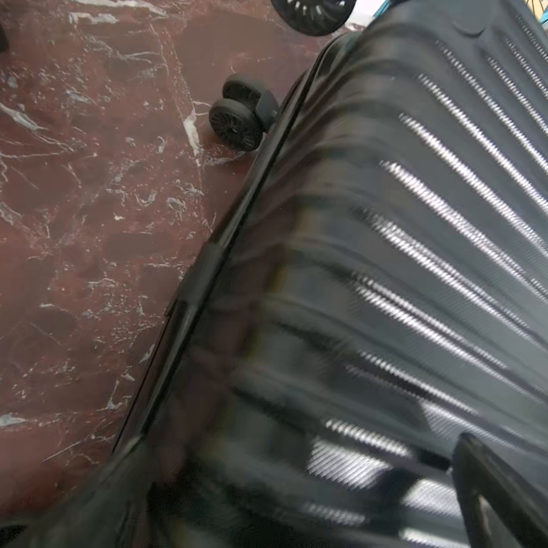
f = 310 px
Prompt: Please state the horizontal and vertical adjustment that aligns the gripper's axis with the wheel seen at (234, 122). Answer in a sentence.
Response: Getting the TCP in line with the wheel seen at (234, 122) takes 6.2 cm to the left and 7.6 cm up.

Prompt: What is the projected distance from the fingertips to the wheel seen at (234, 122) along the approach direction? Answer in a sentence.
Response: The approach-axis offset between the TCP and the wheel seen at (234, 122) is 24.8 cm.

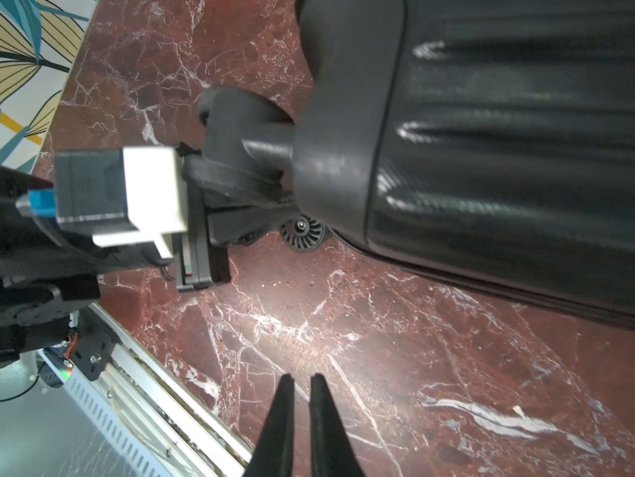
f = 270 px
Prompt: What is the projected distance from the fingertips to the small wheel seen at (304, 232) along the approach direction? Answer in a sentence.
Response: The approach-axis offset between the TCP and the small wheel seen at (304, 232) is 20.9 cm.

